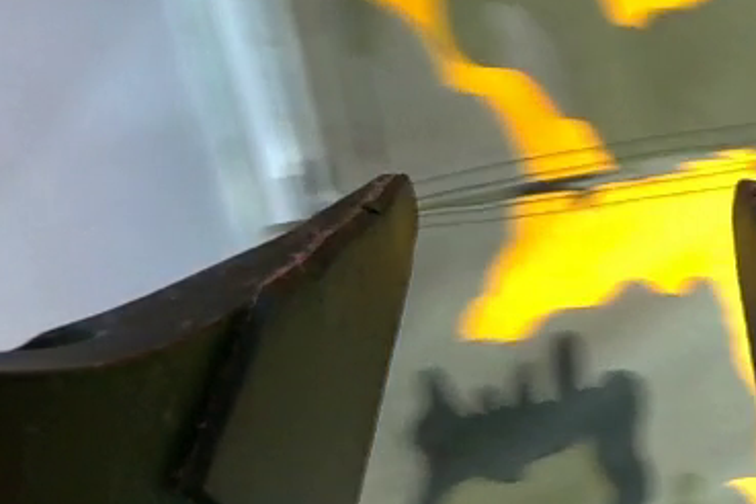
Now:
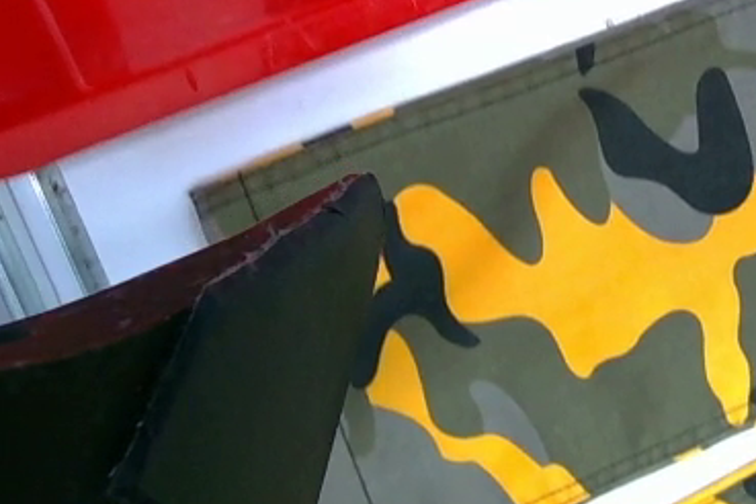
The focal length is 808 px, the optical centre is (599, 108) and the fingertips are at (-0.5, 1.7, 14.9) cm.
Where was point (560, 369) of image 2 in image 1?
[601, 8]
